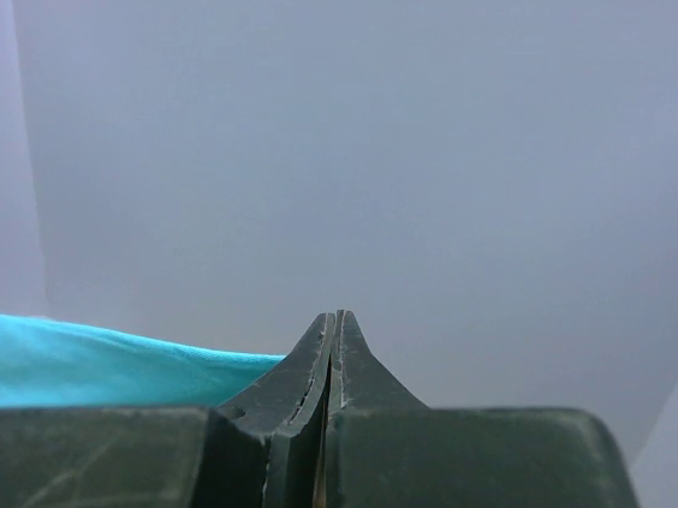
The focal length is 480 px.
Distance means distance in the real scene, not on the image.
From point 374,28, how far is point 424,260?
0.342m

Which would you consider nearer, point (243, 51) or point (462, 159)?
point (462, 159)

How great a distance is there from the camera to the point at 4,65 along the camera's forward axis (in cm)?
89.3

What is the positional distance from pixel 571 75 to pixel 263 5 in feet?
1.462

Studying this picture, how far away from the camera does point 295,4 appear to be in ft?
2.271

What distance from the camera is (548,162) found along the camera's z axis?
626 mm

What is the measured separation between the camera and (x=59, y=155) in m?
0.966

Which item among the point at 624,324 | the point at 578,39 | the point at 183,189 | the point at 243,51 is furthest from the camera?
the point at 183,189

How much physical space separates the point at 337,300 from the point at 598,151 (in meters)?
0.453

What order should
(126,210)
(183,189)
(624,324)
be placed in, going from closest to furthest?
(624,324) → (183,189) → (126,210)

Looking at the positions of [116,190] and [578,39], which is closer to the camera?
[578,39]

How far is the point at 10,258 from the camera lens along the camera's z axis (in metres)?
1.011

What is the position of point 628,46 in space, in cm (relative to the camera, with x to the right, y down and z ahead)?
(34.3, -24.7, 55.1)

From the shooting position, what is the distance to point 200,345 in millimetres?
970

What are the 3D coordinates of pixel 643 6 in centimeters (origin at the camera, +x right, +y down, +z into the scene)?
(35.0, -28.5, 53.4)

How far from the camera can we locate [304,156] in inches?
29.94

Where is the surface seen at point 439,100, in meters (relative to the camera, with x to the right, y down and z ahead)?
(0.139, -0.213, 0.656)

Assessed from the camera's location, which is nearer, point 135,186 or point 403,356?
point 403,356

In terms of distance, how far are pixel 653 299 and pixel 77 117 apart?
3.347 feet

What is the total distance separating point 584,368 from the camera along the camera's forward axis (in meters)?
0.689

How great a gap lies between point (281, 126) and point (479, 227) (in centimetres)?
34.5

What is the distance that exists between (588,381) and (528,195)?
29.7cm

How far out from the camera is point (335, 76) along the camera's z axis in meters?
0.702
